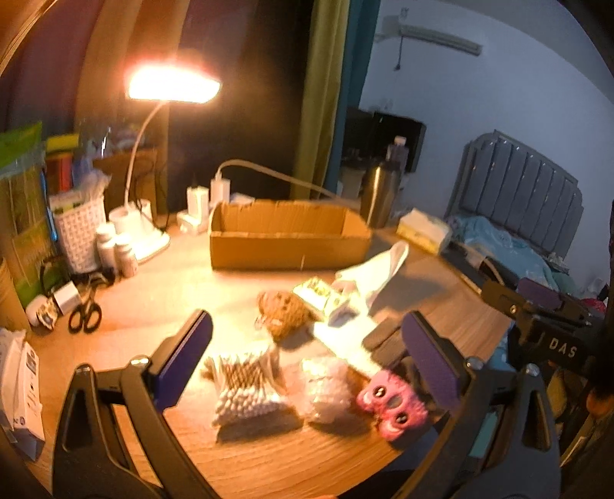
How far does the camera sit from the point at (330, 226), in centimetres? 48.9 cm.
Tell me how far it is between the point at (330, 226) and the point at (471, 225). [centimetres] 157.1 cm.
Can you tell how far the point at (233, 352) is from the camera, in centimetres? 23.2 cm.
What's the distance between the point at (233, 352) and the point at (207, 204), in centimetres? 30.7 cm.
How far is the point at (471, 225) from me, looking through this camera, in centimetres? 146.7 cm.
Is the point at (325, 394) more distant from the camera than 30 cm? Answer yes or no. No.
